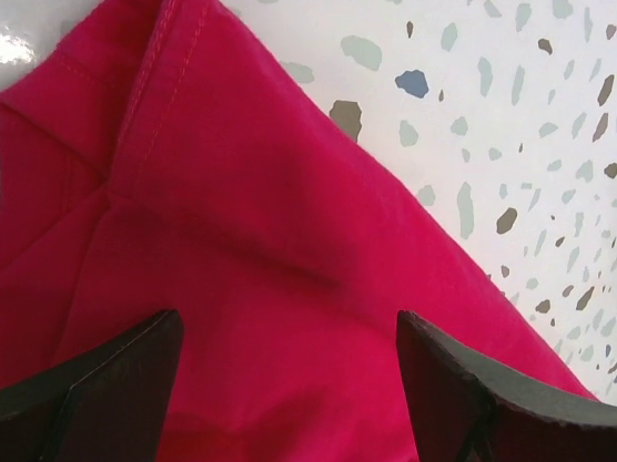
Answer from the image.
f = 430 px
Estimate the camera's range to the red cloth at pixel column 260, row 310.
roughly 0.169 m
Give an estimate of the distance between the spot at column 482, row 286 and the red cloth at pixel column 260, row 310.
roughly 0.115 m
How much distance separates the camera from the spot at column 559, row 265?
roughly 0.297 m
